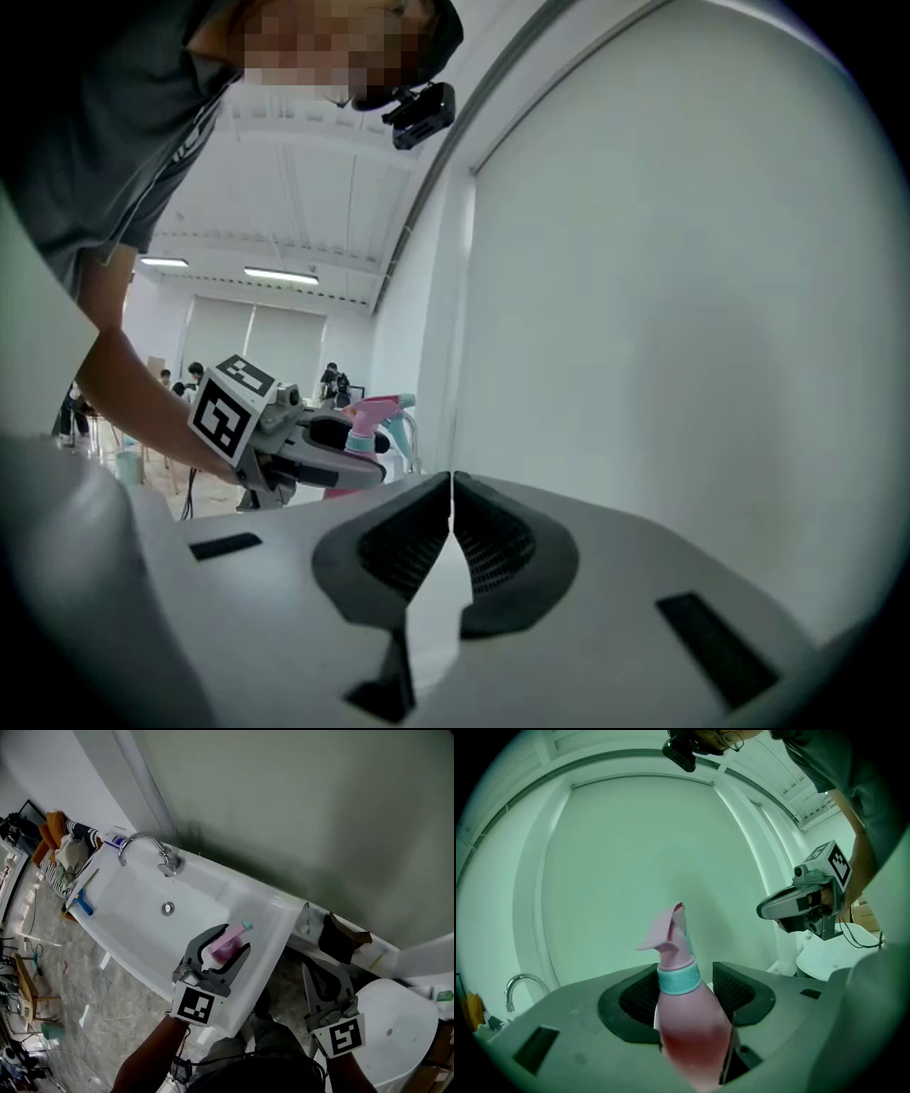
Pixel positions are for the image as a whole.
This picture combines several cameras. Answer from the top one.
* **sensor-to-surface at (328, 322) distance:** 403.1 cm
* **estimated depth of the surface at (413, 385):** 96.0 cm
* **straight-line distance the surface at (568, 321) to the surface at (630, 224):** 26.9 cm
